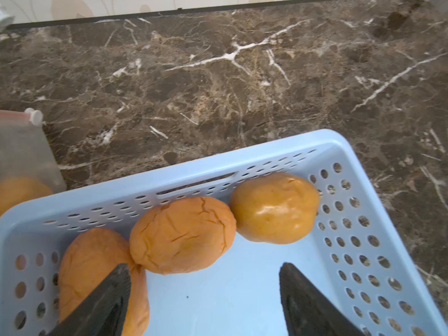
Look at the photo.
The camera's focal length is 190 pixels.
**So is the wrinkled orange potato at pixel (98, 251) left of the fingers, or right of them?**
left

**For this frame, decide whether the end effector is aligned with the smoother tan potato at pixel (273, 202) to within 1 in. Return a boolean.**
false

**Need the left-right offset of the blue basket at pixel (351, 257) wrt the fingertips. I need it in inches.**
right 5.0 in

**How far ahead of your fingertips is the wrinkled orange potato at pixel (98, 251), counting only the way the gripper faces in inches?**
approximately 1.4 in

